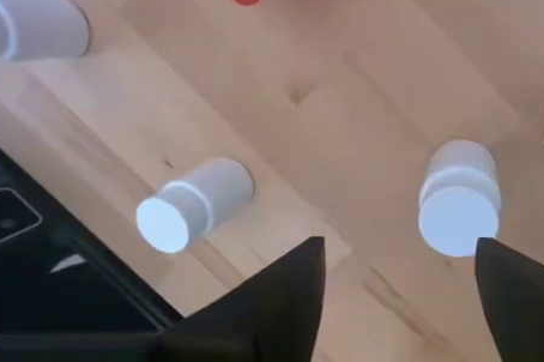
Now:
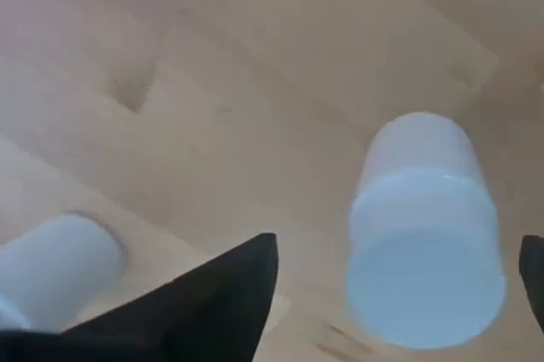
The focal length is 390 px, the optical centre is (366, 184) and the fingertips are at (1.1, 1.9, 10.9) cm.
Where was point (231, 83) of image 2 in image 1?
[360, 102]
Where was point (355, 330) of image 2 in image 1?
[391, 276]
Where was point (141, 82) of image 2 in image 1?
[307, 90]
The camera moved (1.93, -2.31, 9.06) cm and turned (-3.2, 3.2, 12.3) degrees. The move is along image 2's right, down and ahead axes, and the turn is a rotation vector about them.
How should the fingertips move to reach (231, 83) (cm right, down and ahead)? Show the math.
Match in image 1: (360, 102)
Lens distortion: small
With the camera's turn undone = (360, 102) rotated by (3.2, -3.2, -12.3) degrees = (318, 84)
Shift in x = 318 − 231 = 87 px
Pixels from centre = 318 − 366 = -48 px
Depth = (focal length × move right − pixels from centre × move ahead) / shift = (390 × 1.93 − (-48) × 9.06) / 87 = (752.7 − (-434.88)) / 87 = 1187.58 / 87 = 13.7 cm
Right of the camera = (x − centre x) × depth / focal length = (231 − 366) × 13.7 / 390 = -4.7 cm
Down from the camera = (y − centre y) × depth / focal length = (83 − 184) × 13.7 / 390 = -3.5 cm
Offset = (right, down, depth) − fingertips = (-4.7, -3.5, 13.7) − (1.1, 1.9, 10.9) = (-5.8, -5.4, 2.8) cm
Between the fingers? no
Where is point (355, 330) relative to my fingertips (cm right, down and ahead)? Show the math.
Match in image 1: (391, 276)
Lens distortion: small
With the camera's turn undone = (391, 276) rotated by (3.2, -3.2, -12.3) degrees = (386, 248)
Shift in y = 248 − 330 = -82 px
Pixels from centre = 248 − 184 = 64 px
Depth = (focal length × move down − pixels from centre × move ahead) / shift = (390 × (-2.31) − 64 × 9.06) / (-82) = (-900.9 − 579.84) / (-82) = -1480.74 / (-82) = 18.1 cm
Right of the camera = (x − centre x) × depth / focal length = (355 − 366) × 18.1 / 390 = -0.5 cm
Down from the camera = (y − centre y) × depth / focal length = (330 − 184) × 18.1 / 390 = 6.8 cm
Offset = (right, down, depth) − fingertips = (-0.5, 6.8, 18.1) − (1.1, 1.9, 10.9) = (-1.6, 4.9, 7.2) cm
Between the fingers? no
